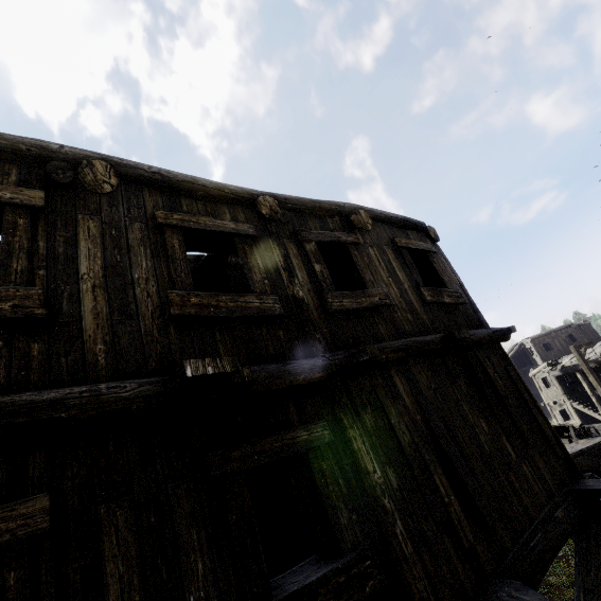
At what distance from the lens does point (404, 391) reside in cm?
461

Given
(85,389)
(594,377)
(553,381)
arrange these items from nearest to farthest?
1. (85,389)
2. (594,377)
3. (553,381)

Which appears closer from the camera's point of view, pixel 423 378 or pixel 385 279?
pixel 423 378

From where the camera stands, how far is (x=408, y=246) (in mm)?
6747

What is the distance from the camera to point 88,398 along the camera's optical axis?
2479 mm

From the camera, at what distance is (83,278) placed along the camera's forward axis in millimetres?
3095

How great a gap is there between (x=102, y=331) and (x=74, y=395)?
659 mm

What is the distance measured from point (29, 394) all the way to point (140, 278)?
145 cm

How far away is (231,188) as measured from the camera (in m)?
4.92

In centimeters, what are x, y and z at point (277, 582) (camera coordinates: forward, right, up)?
(289, -20, -240)

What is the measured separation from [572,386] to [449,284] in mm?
34775

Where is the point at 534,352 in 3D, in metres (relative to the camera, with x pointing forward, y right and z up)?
(39.50, 26.32, -5.82)

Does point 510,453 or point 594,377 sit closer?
point 510,453

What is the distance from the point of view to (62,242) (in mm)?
3167

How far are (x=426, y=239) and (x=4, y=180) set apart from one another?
7263 mm

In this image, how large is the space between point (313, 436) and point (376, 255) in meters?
3.69

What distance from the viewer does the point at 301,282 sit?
4.73 meters

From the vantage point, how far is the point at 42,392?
2372 mm

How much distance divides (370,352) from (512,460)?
308 cm

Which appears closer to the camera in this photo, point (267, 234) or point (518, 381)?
point (267, 234)

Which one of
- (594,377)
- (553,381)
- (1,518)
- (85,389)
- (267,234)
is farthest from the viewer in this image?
(553,381)

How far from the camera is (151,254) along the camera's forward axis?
12.0ft

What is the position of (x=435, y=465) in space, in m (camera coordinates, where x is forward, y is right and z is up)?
(4.11, 1.59, -1.96)
